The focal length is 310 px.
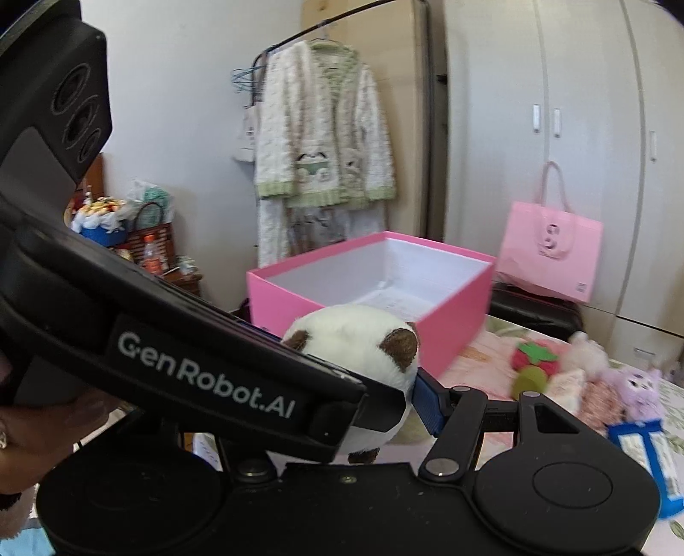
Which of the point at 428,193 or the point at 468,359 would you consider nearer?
the point at 468,359

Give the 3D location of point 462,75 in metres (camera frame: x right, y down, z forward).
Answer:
(0.402, -0.790, 0.847)

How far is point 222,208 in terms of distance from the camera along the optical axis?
145.1 cm

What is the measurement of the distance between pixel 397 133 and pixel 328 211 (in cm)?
47.9

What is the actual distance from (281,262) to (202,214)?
123.8 centimetres

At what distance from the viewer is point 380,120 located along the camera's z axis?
3.547ft

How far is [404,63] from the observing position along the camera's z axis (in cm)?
103.0

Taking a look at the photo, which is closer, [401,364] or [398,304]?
[401,364]

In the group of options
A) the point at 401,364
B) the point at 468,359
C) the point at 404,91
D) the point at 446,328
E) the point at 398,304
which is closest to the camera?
the point at 401,364

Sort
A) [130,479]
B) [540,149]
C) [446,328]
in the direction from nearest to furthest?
[130,479]
[446,328]
[540,149]

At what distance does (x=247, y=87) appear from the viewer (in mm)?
1111

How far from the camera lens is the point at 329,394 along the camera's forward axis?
6.9cm

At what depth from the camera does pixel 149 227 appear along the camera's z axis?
3.669ft

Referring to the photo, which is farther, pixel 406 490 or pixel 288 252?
pixel 288 252

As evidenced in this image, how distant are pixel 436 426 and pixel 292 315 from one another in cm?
23.2

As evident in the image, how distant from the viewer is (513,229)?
87.8 cm

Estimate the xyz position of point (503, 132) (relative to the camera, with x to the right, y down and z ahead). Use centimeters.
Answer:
(52.2, -56.6, 85.4)

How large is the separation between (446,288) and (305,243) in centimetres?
128.8

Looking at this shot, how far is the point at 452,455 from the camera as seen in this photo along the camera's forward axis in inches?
2.39

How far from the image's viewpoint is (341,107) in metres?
1.005

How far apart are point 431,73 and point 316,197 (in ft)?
1.846

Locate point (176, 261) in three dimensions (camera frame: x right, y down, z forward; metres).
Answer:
(-0.696, -0.166, 1.160)

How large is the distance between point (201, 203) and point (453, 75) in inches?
48.45
